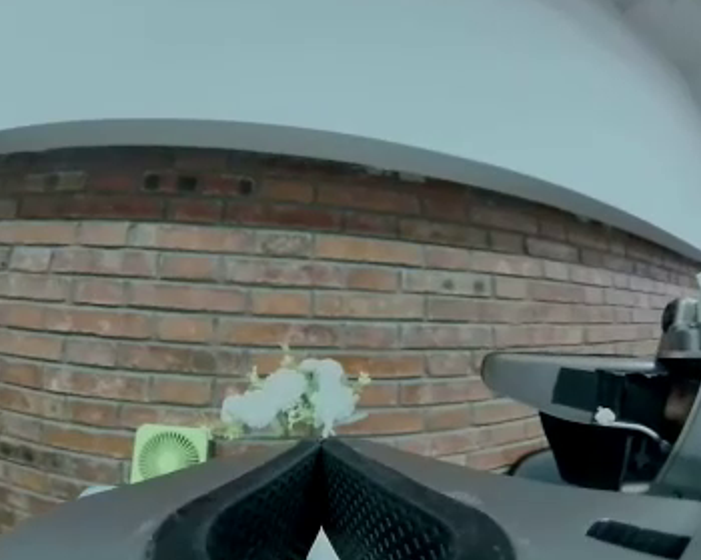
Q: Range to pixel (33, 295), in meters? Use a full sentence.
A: In camera coordinates, pixel (33, 295) has a depth of 0.419 m.
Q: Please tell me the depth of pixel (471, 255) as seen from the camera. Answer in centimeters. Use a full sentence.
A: Along the camera's viewing axis, pixel (471, 255) is 69.6 cm out.
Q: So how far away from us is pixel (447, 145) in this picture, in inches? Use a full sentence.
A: Relative to the camera, pixel (447, 145) sits at a depth of 21.5 in.
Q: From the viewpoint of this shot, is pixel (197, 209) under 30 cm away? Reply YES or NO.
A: NO
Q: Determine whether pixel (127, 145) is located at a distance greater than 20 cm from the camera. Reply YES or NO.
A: YES
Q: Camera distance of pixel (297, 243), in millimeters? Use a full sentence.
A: The depth of pixel (297, 243) is 588 mm.
